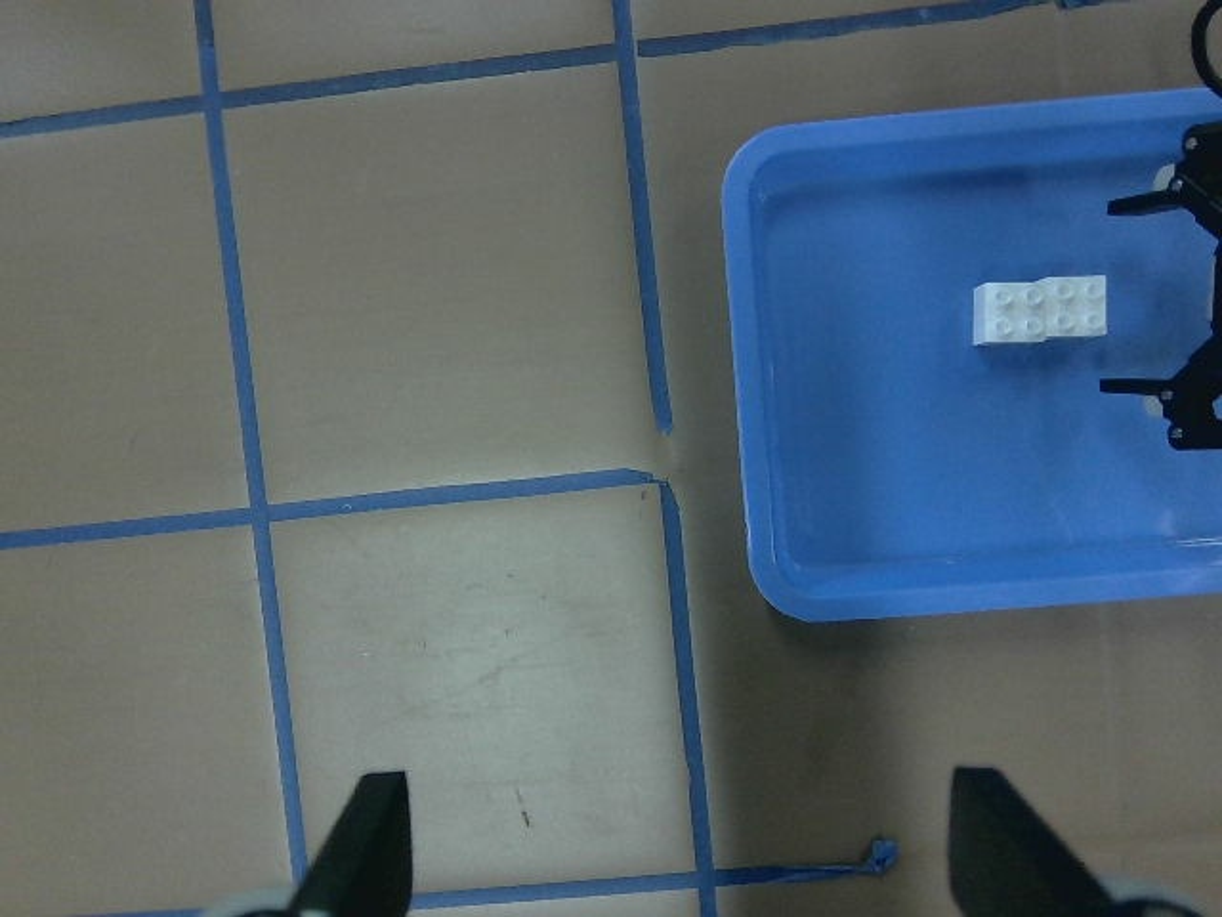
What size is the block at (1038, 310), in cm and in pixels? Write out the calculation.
True size ≈ 6.8 cm
Edges: (975, 313), (1106, 307)
Apparent size = sqrt((1106 - 975)^2 + (313 - 307)^2) = 131 px
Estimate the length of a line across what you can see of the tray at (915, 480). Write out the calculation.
True size ≈ 26.2 cm
Edges: (967, 109), (1004, 608)
Apparent size = sqrt((1004 - 967)^2 + (608 - 109)^2) = 500 px
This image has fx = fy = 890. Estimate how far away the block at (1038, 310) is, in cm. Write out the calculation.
Depth = focal length * true size / apparent size = 890 * 6.8 / 131 = 46.2 cm
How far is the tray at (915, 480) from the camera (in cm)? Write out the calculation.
Depth = focal length * true size / apparent size = 890 * 26.2 / 500 = 46.6 cm
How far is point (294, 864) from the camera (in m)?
0.53
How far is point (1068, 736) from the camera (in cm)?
50.5
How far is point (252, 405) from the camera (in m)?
0.52
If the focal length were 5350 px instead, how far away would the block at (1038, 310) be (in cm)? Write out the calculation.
Depth = focal length * true size / apparent size = 5350 * 6.8 / 131 = 277.7 cm
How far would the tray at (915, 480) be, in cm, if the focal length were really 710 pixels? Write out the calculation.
Depth = focal length * true size / apparent size = 710 * 26.2 / 500 = 37.2 cm
